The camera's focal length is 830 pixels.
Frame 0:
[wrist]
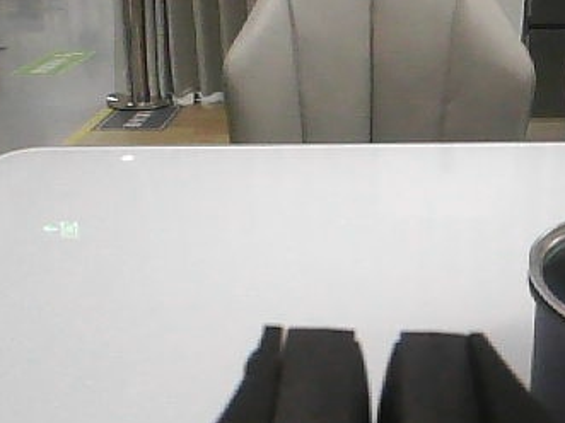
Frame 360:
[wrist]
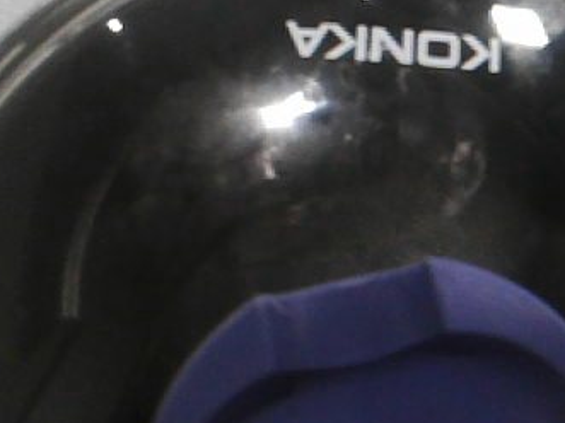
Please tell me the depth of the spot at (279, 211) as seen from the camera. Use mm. 140 millimetres
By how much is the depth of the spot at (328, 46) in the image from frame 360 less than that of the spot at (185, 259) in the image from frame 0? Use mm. 506 millimetres
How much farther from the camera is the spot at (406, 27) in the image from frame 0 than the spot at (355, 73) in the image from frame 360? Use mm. 1190 millimetres
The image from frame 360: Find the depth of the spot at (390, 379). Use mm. 93 millimetres
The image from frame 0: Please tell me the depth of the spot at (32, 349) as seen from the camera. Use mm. 534 millimetres
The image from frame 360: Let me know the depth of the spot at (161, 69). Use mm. 148 millimetres
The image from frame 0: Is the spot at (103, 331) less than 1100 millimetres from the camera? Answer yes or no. yes
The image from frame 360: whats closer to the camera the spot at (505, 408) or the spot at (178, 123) the spot at (505, 408)
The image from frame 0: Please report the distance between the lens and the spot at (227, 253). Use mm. 654 millimetres
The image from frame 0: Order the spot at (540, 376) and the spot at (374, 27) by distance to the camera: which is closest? the spot at (540, 376)
